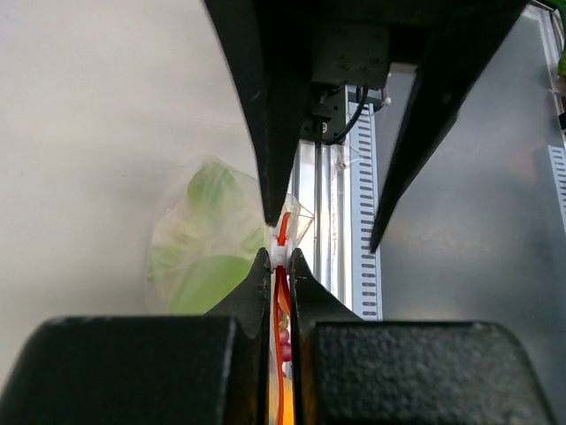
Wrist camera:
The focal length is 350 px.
Pixel (340, 50) lies at roughly 148 mm from the camera.
The distance separating pixel (399, 260) and the apple located at (208, 274) is roughly 239 mm.
The apple located at (208, 274) has a depth from the camera of 360 mm.
The camera depth at pixel (319, 107) is 450 mm.
The range from the camera to pixel (126, 136) is 381 mm.
Seen from the camera, pixel (310, 194) lies at a depth of 429 mm.
The z-distance from the camera to pixel (209, 119) is 416 mm.
The estimated depth of pixel (399, 260) from the camera is 439 mm.
